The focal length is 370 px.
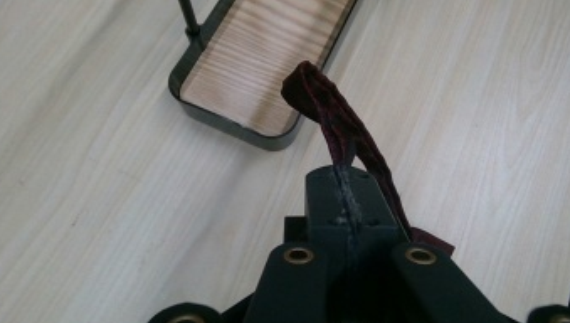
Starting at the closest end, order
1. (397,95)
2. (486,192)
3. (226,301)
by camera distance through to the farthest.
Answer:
(226,301) → (486,192) → (397,95)

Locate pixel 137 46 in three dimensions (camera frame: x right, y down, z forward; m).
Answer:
(-0.122, -0.095, 0.312)

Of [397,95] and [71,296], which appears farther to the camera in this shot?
[397,95]

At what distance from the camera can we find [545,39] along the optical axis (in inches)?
12.21

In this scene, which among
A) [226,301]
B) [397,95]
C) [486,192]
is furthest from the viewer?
[397,95]

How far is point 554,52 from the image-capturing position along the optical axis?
0.306 m

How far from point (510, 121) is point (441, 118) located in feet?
0.187

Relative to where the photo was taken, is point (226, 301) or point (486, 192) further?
point (486, 192)

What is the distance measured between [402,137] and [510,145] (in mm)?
87

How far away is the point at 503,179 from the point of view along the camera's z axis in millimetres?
273

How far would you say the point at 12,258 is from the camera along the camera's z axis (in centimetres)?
26.0

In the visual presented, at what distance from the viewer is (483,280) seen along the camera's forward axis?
0.821 ft

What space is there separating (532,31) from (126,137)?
13.94 inches

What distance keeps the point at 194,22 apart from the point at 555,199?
0.991ft

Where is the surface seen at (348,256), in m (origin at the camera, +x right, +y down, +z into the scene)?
(0.014, 0.021, 0.080)

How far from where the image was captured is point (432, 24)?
316mm

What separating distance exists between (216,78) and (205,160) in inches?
2.57

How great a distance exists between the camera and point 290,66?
294 millimetres

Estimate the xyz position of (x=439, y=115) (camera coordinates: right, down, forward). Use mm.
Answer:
(125, -37, 290)

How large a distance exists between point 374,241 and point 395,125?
0.223 metres

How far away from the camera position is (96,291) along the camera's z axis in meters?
0.253

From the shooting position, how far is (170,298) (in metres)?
0.251

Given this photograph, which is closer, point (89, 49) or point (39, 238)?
point (39, 238)
